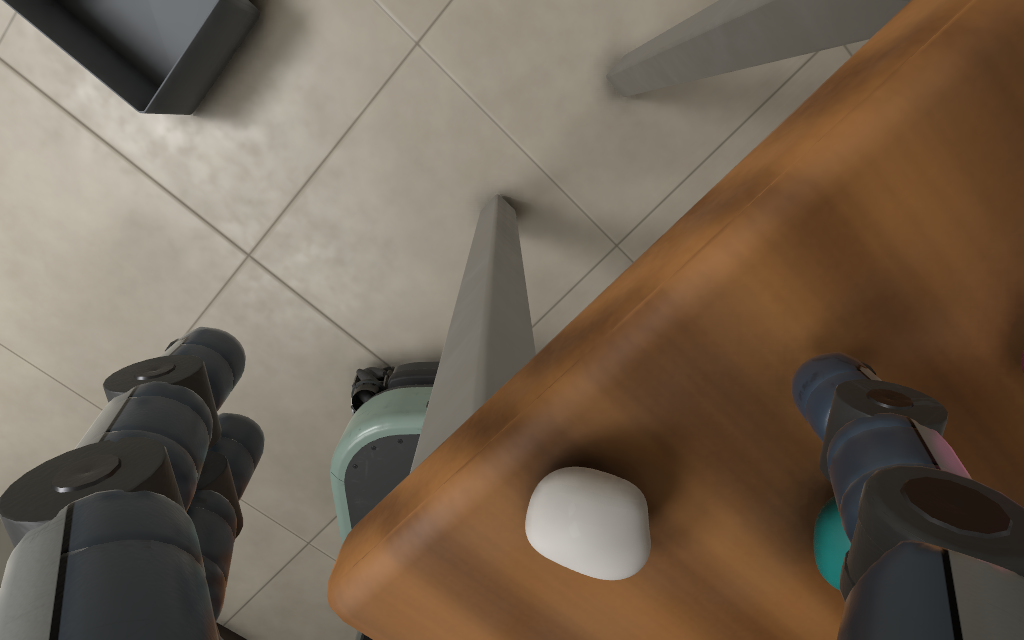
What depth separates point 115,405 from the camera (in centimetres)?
8.6

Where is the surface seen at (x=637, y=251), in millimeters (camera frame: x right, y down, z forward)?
(243, -133, 997)

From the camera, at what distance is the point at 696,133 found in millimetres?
923

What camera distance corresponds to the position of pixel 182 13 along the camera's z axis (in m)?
0.842

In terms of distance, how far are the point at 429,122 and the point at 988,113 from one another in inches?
34.80

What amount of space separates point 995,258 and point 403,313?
96.6 centimetres

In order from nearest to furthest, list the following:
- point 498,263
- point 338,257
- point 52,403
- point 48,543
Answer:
point 48,543 → point 498,263 → point 338,257 → point 52,403

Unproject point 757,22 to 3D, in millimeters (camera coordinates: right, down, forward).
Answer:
(178, -215, 372)

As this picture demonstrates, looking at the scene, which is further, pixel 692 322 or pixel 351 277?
pixel 351 277

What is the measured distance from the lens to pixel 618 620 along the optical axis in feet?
0.569

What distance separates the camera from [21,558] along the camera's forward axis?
2.18 inches

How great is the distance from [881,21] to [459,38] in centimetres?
72.5

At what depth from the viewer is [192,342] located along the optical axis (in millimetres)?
111

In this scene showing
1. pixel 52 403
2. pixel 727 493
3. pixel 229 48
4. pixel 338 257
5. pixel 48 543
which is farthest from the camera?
pixel 52 403

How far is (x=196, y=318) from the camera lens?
1.032 metres

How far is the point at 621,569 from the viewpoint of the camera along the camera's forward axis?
136mm

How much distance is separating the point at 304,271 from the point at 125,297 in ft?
1.186

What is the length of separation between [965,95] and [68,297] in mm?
1324

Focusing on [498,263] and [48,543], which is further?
[498,263]

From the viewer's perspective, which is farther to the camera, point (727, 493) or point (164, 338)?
point (164, 338)

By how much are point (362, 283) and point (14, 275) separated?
668 millimetres

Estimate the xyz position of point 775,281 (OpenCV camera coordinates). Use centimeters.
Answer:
(6.8, -1.0, 13.2)

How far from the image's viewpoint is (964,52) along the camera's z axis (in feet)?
0.377
